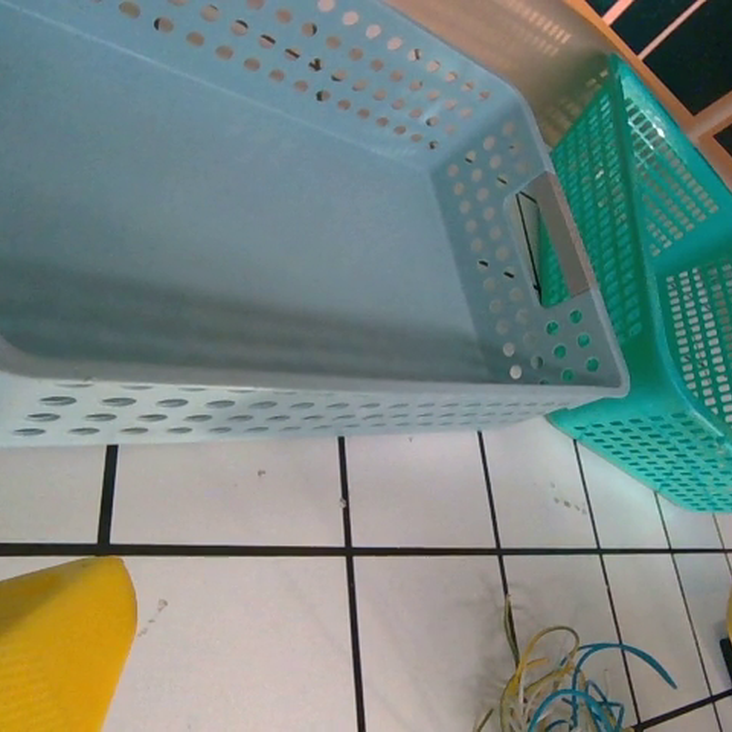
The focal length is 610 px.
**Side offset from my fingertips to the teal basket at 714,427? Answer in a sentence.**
Lining my fingers up with the teal basket at 714,427 takes a sideways move of 15.4 centimetres to the right.

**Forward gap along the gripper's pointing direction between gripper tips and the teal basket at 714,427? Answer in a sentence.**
The fingertips would draw level with the teal basket at 714,427 after a forward move of 20.4 centimetres.

